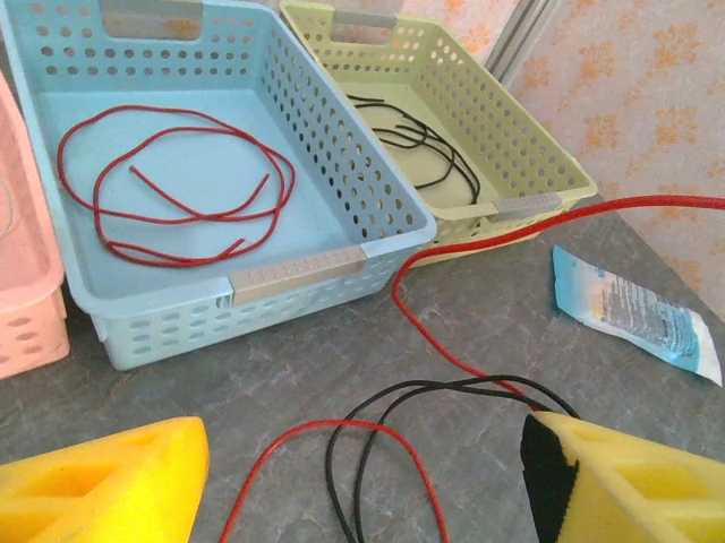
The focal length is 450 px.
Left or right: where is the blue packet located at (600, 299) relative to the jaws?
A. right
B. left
A
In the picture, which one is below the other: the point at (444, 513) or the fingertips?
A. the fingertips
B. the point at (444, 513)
B
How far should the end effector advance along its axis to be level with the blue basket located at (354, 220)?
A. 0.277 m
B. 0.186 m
A
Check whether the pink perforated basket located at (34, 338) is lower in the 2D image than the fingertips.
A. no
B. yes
A
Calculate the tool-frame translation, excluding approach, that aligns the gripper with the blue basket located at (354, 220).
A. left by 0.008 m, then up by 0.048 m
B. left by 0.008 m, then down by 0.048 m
B
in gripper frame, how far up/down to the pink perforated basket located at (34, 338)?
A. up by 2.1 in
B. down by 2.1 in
B
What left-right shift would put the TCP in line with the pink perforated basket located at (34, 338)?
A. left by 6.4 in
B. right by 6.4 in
A
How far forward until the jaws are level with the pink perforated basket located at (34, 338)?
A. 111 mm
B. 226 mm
A
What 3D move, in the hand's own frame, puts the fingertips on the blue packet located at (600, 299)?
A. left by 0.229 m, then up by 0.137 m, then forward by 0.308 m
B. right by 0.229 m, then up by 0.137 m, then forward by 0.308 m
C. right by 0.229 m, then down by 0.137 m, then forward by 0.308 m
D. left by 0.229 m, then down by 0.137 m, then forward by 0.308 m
C
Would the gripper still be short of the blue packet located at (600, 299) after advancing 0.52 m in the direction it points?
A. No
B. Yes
A
